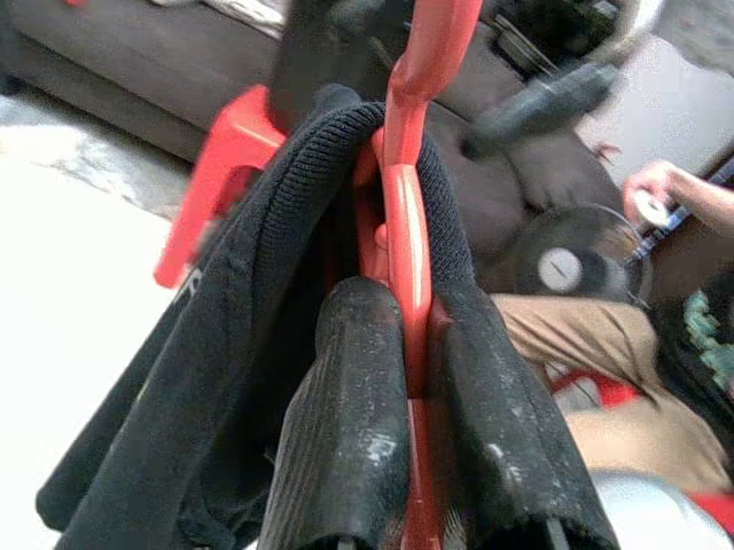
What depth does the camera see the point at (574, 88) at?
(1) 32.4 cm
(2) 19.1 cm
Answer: 2
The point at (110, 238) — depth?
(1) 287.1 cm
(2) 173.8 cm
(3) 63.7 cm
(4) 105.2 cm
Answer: 4
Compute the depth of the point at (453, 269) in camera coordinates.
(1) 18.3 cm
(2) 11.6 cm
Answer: 2
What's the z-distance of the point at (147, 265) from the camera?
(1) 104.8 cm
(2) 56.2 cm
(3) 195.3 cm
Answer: 1
